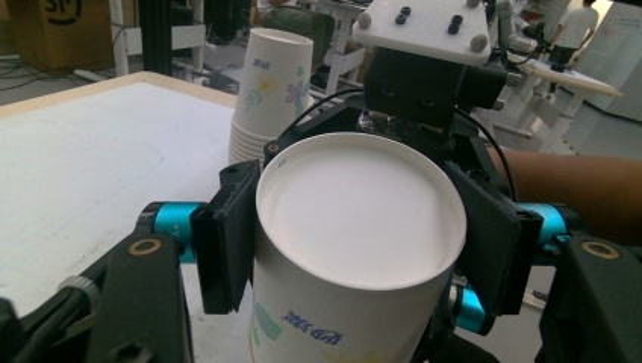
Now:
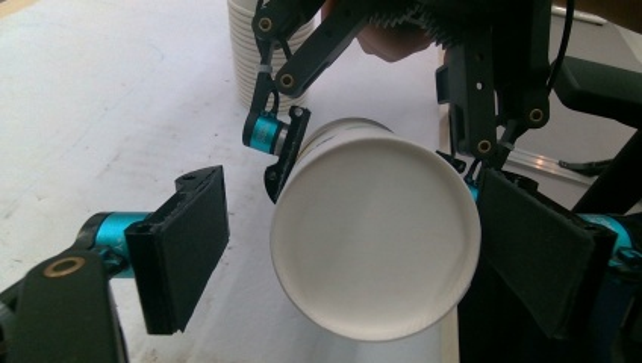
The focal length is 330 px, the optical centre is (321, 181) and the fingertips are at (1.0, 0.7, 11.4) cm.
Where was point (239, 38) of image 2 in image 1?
[238, 153]
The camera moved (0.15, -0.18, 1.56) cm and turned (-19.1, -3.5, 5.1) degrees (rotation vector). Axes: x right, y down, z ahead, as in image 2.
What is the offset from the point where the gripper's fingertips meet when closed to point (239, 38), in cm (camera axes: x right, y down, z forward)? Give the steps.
Match in image 1: (238, 153)
Lens distortion: small
Corrected for the turn = (238, 153) rotated by (19.1, 3.5, -5.1) degrees = (246, 43)
Shift in x = 246 - 239 = 7 px, too small to triangulate
Estimated depth: about 26.6 cm
Right of the camera = (x - centre x) * depth / focal length = (239 - 321) * 26.6 / 330 = -6.6 cm
Down from the camera = (y - centre y) * depth / focal length = (38 - 181) * 26.6 / 330 = -11.5 cm
From the fingertips = (right, down, depth) - fingertips = (-6.6, -11.5, 26.6) - (1.0, 0.7, 11.4) = (-7.6, -12.2, 15.2) cm
Between the fingers? no
